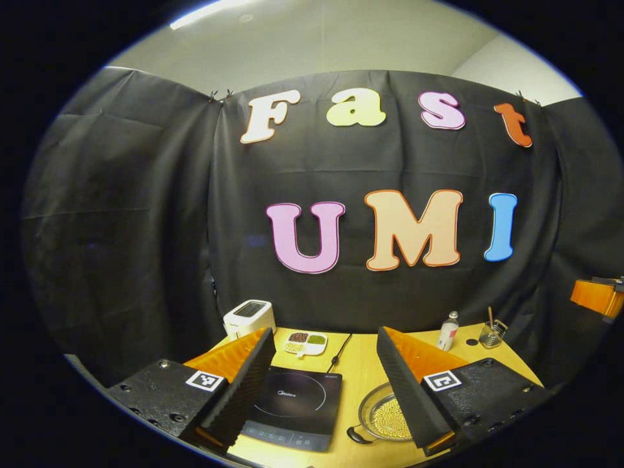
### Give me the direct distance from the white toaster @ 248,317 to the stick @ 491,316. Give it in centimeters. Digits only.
89.5

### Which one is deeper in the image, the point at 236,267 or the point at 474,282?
point at 236,267

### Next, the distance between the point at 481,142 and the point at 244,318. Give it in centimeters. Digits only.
113.2

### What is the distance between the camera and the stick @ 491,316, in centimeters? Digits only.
48.8

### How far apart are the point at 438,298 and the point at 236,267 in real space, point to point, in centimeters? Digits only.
83.3

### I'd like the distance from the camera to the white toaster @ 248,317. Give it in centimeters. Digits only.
65.8

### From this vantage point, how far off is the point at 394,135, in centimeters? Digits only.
60.6

